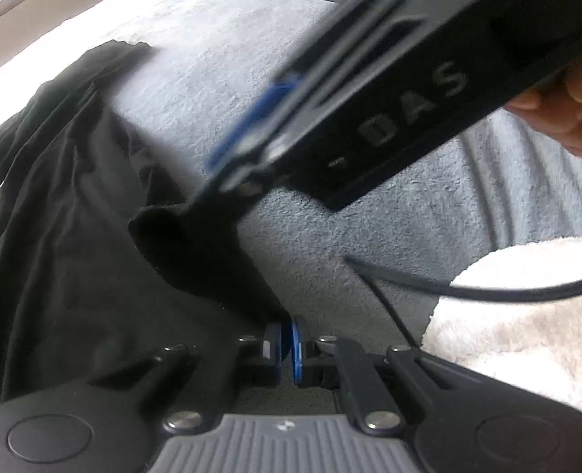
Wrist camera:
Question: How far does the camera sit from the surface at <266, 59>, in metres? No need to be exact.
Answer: Roughly 0.37m.

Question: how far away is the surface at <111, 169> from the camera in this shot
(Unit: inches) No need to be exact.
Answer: 11in.

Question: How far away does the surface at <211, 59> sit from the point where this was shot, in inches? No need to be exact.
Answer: Around 15in.

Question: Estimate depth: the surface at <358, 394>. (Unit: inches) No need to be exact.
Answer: I'd estimate 3in.

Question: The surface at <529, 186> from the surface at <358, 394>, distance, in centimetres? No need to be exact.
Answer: approx 34cm

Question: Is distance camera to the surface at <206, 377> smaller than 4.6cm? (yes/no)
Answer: No.

